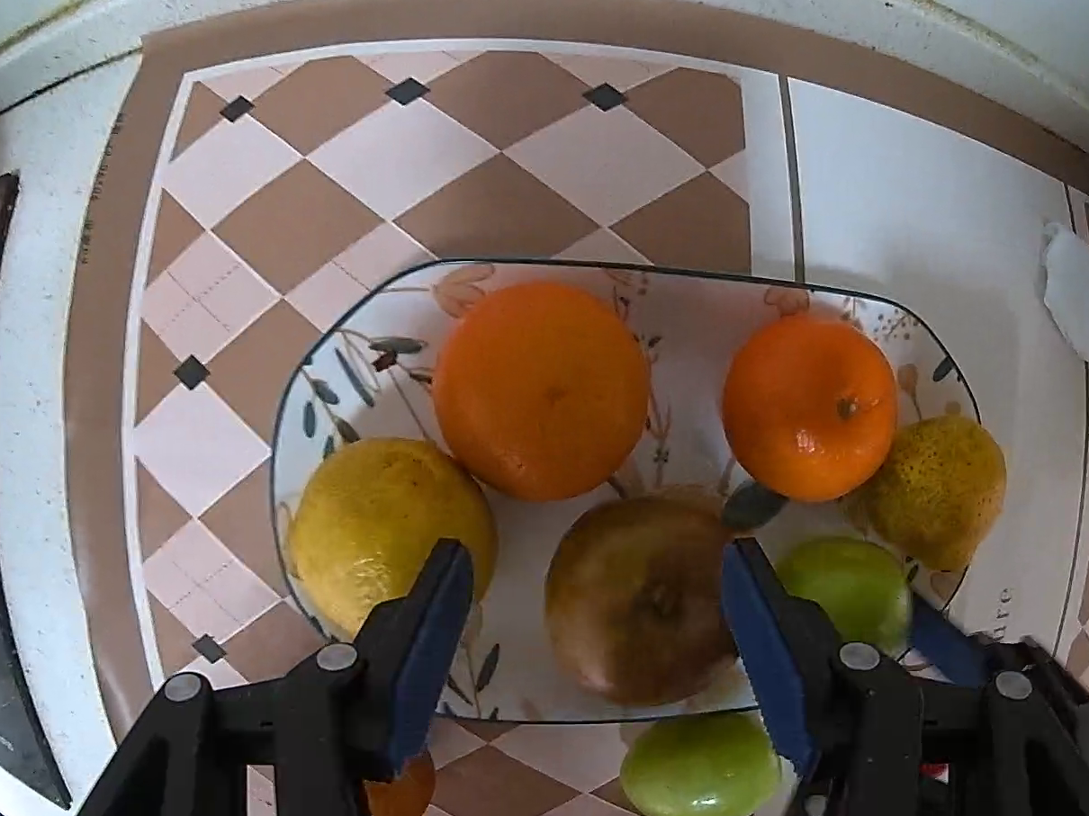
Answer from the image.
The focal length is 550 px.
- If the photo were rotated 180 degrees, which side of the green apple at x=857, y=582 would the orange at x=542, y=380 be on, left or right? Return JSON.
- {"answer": "right"}
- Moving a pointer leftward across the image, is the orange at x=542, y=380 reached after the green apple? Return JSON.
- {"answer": "yes"}
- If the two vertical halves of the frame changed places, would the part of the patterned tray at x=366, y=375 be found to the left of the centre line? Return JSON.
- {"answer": "no"}
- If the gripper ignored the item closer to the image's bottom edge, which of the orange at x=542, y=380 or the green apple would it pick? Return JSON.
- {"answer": "the orange"}
